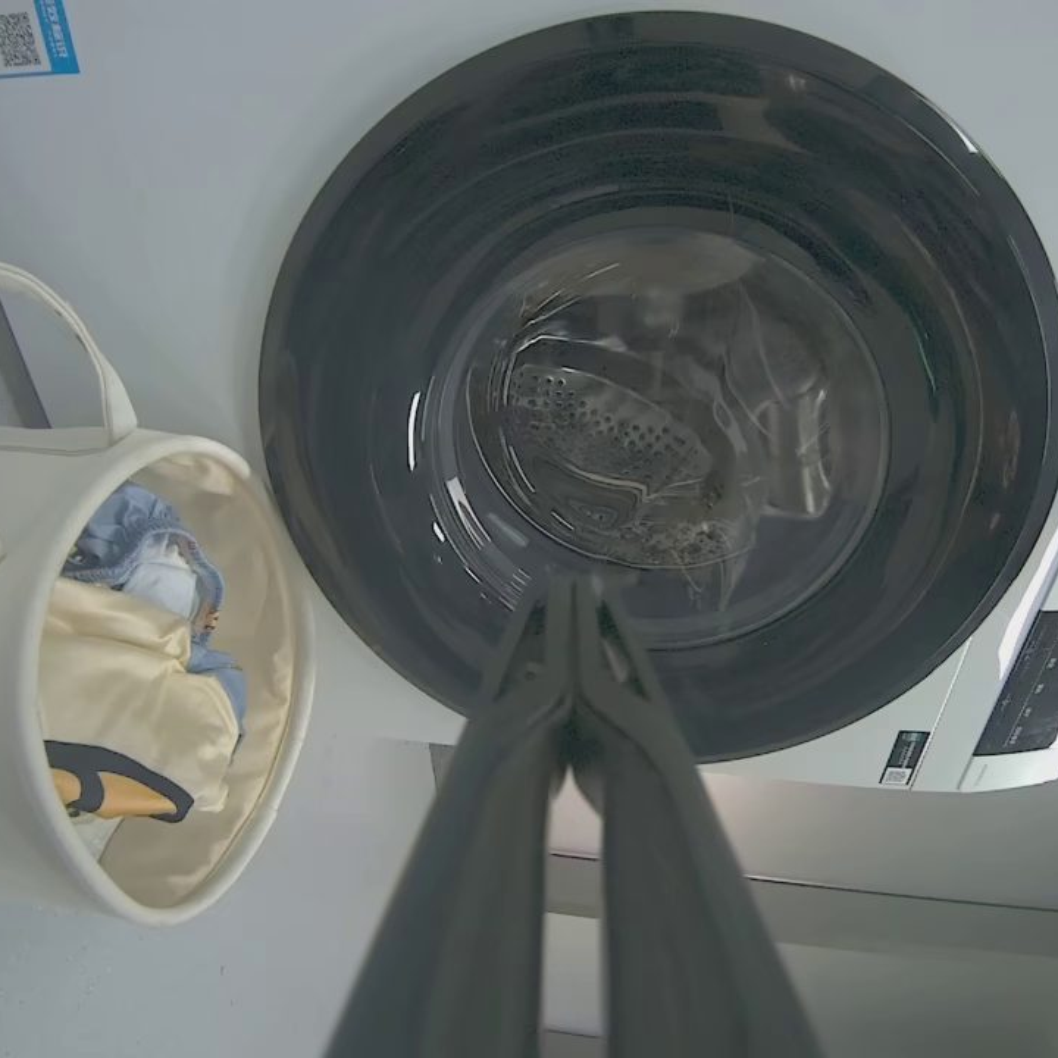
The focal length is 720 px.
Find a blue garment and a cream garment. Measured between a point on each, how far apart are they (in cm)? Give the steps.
Blue garment: at (134, 526), depth ≈ 43.4 cm
Cream garment: at (134, 714), depth ≈ 39.6 cm
Gap in the image plane ≈ 10.7 cm
Depth gap = 43.4 - 39.6 = 3.8 cm
Distance = √(gap in the image plane² + depth gap²) = √(10.7² + 3.8²) = 11.4 cm
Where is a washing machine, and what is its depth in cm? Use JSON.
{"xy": [767, 306], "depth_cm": 43.3}
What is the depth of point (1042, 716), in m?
0.555
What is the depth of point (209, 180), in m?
0.412
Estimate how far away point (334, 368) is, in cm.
43.2
